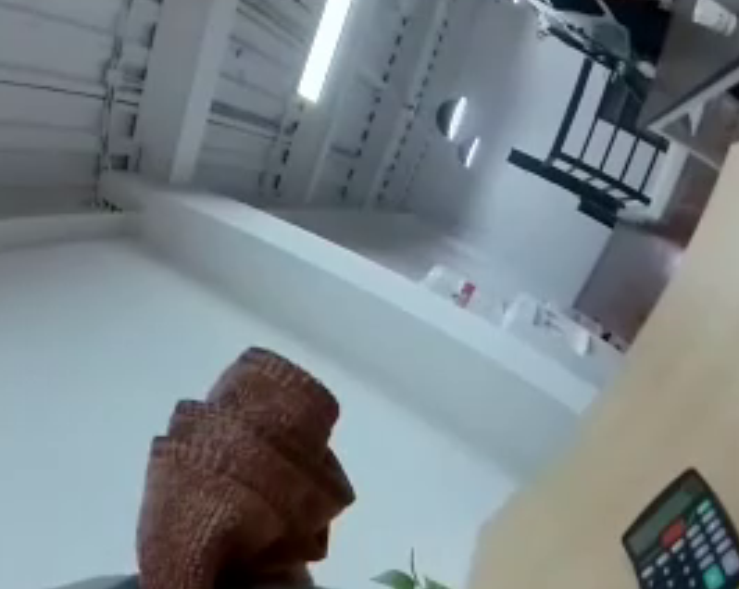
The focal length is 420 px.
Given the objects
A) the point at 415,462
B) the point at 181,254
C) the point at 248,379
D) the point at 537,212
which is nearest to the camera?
the point at 248,379

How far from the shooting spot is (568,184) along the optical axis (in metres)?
4.565

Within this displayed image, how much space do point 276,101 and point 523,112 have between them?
3.774 metres

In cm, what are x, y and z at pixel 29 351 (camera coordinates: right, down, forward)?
(-86.0, 13.3, 82.9)

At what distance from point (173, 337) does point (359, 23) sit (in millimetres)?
3386

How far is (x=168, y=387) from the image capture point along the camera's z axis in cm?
99.7

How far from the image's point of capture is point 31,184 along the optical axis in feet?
5.179

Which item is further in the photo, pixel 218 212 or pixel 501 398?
pixel 218 212

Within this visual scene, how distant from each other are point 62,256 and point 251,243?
0.807 m

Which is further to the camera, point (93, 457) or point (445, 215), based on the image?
point (445, 215)

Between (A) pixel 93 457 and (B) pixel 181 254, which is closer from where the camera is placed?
(A) pixel 93 457

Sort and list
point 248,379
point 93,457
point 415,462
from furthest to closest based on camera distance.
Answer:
point 415,462, point 93,457, point 248,379

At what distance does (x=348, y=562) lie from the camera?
0.781 metres

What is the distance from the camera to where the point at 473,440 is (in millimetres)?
1554

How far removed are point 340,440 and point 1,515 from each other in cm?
88.9

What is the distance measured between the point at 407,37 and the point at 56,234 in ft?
15.179

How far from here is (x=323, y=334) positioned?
5.464 feet

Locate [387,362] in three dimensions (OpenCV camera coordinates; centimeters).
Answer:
(7.2, 24.9, 161.2)

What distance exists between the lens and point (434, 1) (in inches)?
181.54

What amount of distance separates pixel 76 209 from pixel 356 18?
9.607 ft

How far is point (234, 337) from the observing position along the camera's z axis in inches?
56.55

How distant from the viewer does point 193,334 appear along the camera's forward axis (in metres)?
1.314

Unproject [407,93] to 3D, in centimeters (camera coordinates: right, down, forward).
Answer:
(53.2, -230.6, 496.9)
